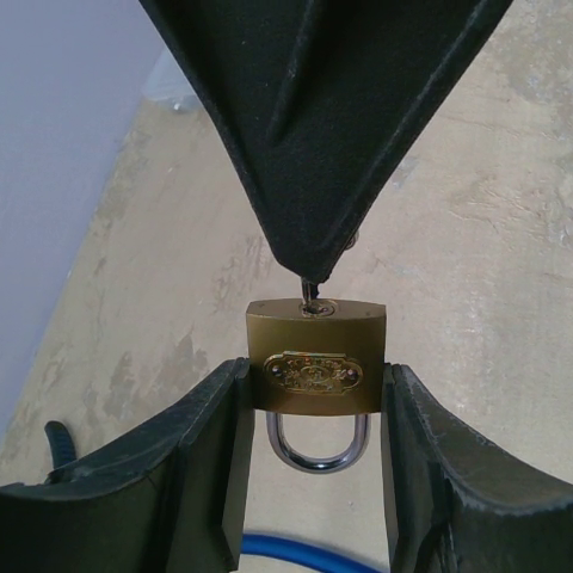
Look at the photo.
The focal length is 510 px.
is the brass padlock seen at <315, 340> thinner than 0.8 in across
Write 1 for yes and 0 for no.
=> 0
